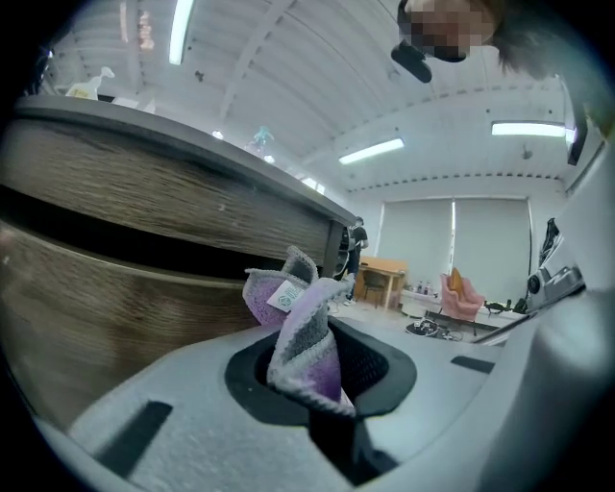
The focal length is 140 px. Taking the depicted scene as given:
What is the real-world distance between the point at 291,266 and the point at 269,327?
0.045 metres

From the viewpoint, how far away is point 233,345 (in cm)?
6.7

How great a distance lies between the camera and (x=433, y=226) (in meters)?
2.759

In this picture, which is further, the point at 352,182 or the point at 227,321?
the point at 352,182

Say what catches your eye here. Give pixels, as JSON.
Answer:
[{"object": "wood-grain sink cabinet", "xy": [116, 289]}]

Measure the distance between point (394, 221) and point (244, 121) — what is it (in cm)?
410.2

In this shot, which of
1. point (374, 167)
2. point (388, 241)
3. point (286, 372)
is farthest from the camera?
point (388, 241)

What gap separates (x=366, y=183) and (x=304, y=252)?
4.304 meters

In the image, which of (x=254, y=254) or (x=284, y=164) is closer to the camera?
(x=254, y=254)

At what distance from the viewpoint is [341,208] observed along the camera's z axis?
0.151 m

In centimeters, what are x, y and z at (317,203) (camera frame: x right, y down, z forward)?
(0.3, -3.9, 12.8)

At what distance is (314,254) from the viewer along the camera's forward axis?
0.145 meters

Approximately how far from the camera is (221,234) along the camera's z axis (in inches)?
3.43

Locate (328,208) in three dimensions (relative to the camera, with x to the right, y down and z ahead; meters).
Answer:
(0.013, -0.037, 0.137)

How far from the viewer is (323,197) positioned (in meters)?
0.131

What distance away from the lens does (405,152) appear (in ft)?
7.316

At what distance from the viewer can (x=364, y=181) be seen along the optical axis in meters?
3.687

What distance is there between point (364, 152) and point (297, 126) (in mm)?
1324
